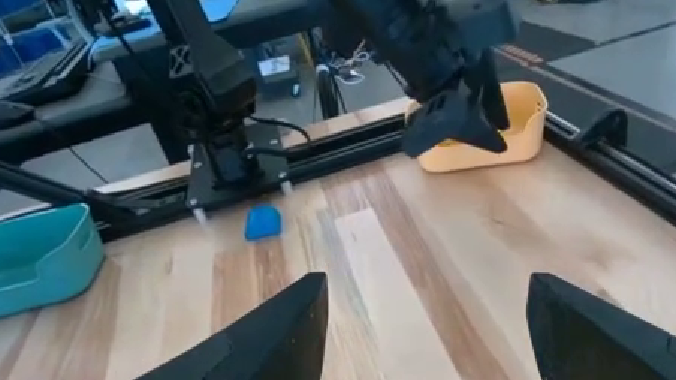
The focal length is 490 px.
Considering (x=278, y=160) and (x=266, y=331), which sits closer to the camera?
(x=266, y=331)

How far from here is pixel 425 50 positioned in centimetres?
39.1

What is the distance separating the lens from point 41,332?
477 millimetres

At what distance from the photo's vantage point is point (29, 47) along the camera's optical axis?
4.93 meters

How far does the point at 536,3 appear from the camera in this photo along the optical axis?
13.995ft

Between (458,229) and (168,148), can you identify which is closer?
(458,229)

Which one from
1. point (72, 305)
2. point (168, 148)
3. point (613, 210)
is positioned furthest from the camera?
point (168, 148)

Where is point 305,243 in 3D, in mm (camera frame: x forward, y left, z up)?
(497, 31, -55)

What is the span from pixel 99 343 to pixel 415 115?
340 mm

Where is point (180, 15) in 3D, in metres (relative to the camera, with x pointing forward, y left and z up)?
(0.524, 0.161, 0.180)

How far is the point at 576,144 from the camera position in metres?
0.50

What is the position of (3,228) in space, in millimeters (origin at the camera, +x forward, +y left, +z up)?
(561, 363, -43)

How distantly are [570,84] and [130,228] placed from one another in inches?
106.86

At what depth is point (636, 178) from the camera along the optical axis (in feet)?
1.41

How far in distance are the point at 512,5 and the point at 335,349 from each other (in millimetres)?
297

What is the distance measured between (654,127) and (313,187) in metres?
2.13

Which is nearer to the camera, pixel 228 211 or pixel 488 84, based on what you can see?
pixel 488 84

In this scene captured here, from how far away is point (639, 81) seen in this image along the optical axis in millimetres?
2530

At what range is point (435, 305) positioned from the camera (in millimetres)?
378

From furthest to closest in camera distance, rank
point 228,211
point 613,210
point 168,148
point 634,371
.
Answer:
point 168,148
point 228,211
point 613,210
point 634,371

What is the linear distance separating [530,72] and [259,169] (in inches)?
110.42

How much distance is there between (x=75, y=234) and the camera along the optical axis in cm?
50.4

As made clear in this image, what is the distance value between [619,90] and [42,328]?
2.79 meters
